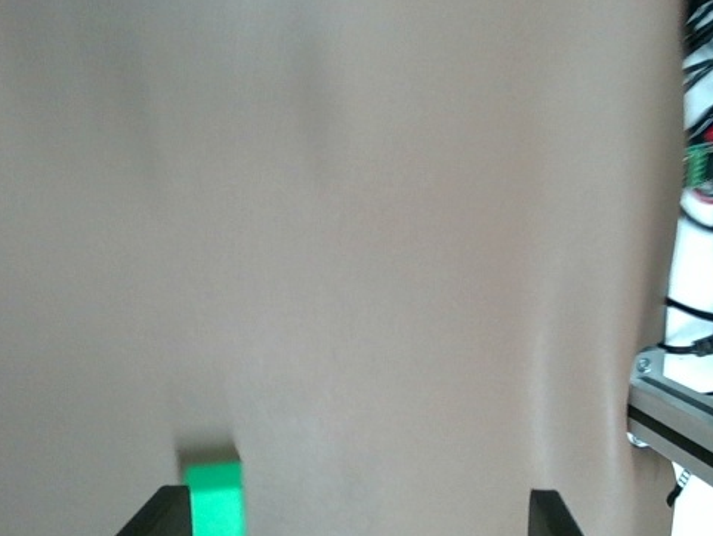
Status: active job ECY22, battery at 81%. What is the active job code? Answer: The active job code is ECY22.
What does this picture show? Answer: It shows a robot gripper's view of a beige surface, with a green block near one dark finger and a metal bar and cables off to the right.
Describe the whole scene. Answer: The view is mostly a plain beige surface with soft shading. A bright green block sits at the bottom edge beside the left of two dark gripper fingers. Along the right side there is a grey metal bar, with dark cables against a bright white background.
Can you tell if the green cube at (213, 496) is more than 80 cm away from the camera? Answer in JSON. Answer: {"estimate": false}
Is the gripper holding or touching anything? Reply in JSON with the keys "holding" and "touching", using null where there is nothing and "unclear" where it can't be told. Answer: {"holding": null, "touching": "unclear"}
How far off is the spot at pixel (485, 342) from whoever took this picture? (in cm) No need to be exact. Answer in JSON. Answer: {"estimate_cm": 42}
